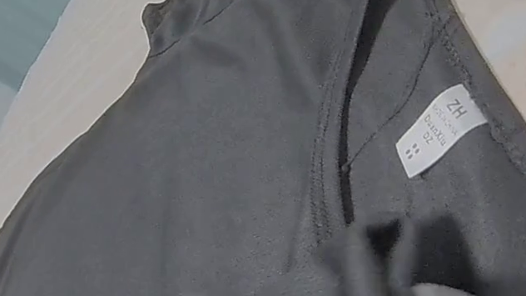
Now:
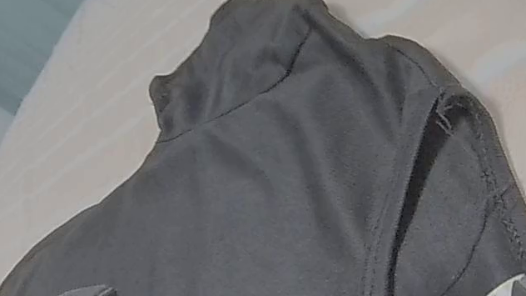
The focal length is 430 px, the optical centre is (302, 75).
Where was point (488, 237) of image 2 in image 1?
[430, 62]
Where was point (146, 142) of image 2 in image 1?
[138, 62]
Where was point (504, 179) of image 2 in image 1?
[447, 13]
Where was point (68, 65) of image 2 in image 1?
[72, 27]
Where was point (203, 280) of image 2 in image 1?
[182, 160]
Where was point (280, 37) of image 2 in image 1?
out of view
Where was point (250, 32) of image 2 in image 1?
out of view
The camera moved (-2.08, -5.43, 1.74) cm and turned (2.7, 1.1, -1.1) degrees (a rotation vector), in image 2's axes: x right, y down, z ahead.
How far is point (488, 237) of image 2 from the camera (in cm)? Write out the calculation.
Match in image 1: (430, 62)
Lens distortion: too large to triangulate
Estimated depth ≈ 14.1 cm
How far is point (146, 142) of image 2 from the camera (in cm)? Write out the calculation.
Match in image 1: (138, 62)
Lens distortion: too large to triangulate
Estimated depth ≈ 38.4 cm
